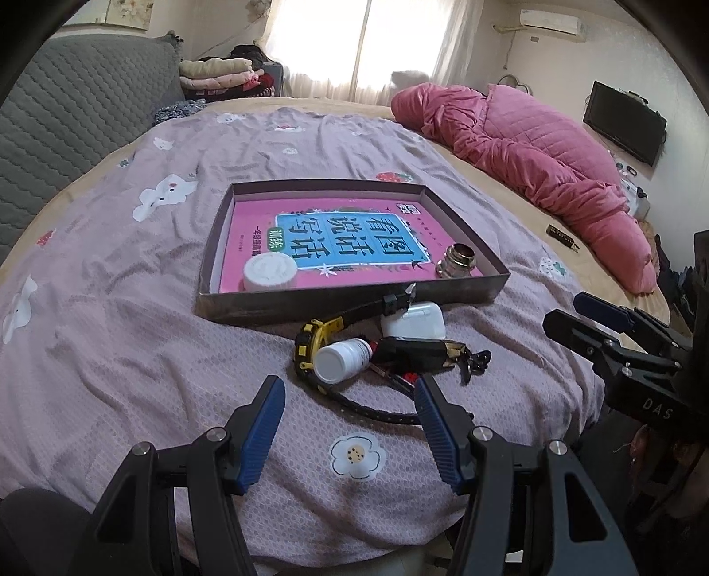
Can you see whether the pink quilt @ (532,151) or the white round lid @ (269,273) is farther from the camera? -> the pink quilt
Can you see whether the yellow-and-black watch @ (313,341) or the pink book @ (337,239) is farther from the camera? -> the pink book
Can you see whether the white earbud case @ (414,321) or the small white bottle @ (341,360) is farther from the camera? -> the white earbud case
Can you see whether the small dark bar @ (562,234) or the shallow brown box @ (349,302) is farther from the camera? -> the small dark bar
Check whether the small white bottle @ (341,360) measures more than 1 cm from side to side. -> yes
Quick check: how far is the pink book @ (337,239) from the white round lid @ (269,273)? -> 4.1 in
